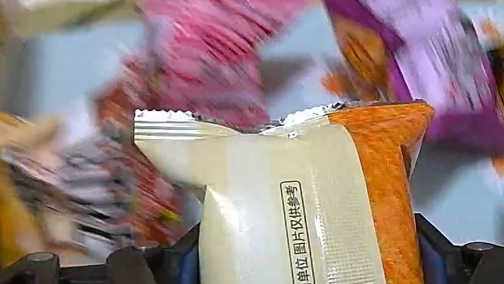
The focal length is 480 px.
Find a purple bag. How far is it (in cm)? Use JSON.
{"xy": [403, 32], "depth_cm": 25.0}
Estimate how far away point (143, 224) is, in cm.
19.5
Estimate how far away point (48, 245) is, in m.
0.186
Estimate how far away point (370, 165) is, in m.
0.127
